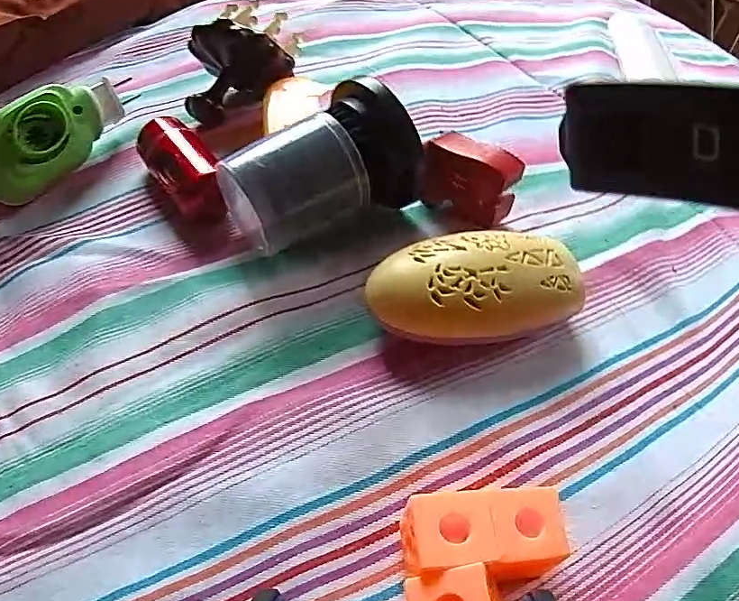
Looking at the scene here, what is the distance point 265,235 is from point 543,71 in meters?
0.253

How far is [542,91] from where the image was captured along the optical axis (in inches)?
12.68

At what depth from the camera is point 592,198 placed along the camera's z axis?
250 millimetres

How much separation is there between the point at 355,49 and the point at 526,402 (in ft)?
0.902

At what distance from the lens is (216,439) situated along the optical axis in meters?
0.158

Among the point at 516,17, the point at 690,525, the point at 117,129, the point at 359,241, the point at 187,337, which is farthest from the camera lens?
the point at 516,17

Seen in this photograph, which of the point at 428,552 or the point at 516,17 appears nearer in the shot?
the point at 428,552

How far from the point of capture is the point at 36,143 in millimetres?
227

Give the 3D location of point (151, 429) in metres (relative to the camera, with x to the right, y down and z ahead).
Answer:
(-0.068, 0.037, 0.161)

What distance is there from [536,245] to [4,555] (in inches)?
7.86

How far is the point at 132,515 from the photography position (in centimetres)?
14.1

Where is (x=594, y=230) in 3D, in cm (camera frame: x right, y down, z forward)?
(9.8, -3.5, 23.2)

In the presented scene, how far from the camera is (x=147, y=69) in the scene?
0.333 m

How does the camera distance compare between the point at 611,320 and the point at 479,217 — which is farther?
the point at 479,217

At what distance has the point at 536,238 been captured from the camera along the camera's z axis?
189 millimetres

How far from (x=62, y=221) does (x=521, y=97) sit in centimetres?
25.6

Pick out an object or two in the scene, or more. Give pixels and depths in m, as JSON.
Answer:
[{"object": "yellow carved oval case", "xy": [476, 285], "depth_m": 0.169}, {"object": "green toy", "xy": [32, 152], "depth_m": 0.220}, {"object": "red tube", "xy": [177, 166], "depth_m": 0.223}, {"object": "red block", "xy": [471, 177], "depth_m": 0.214}, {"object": "striped bedspread", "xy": [55, 437], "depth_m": 0.158}, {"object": "black-lidded jar", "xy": [316, 171], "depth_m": 0.193}]

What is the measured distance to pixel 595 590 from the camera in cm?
12.8
